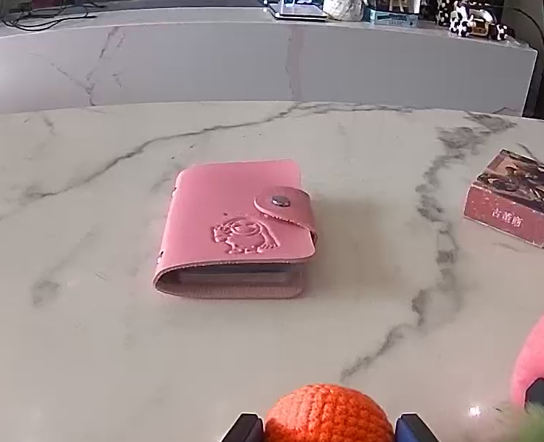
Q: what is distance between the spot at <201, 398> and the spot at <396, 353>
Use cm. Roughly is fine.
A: 9 centimeters
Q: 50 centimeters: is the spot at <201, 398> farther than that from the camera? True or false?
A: false
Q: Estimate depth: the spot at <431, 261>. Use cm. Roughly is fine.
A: 29 centimeters
